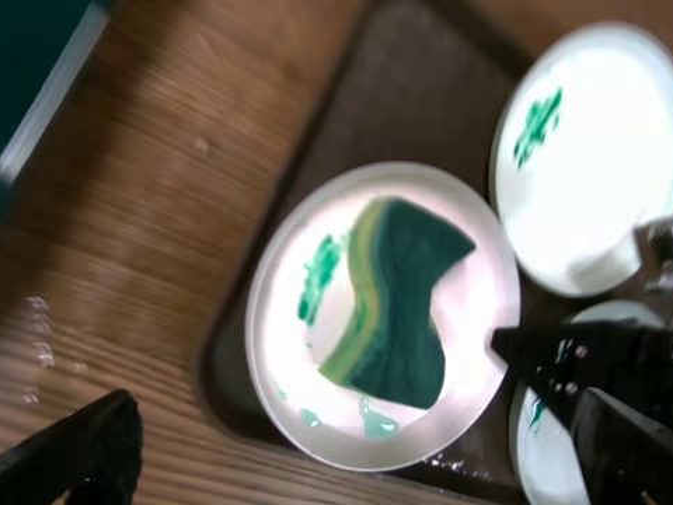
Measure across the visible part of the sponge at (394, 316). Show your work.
Real span ≈ 10.8 cm
Edges: (376, 398), (420, 208)
Span in pixels = sqrt((420 - 376)^2 + (398 - 208)^2) = 195 px
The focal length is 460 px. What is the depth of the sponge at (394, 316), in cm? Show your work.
Distance from the camera = focal length * real span / span in pixels = 460 * 10.8 / 195 = 25.5 cm
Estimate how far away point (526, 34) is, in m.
0.325
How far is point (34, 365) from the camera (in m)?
0.215
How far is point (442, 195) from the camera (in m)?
0.283
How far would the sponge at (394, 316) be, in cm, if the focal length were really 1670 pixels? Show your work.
Distance from the camera = focal length * real span / span in pixels = 1670 * 10.8 / 195 = 92.5 cm
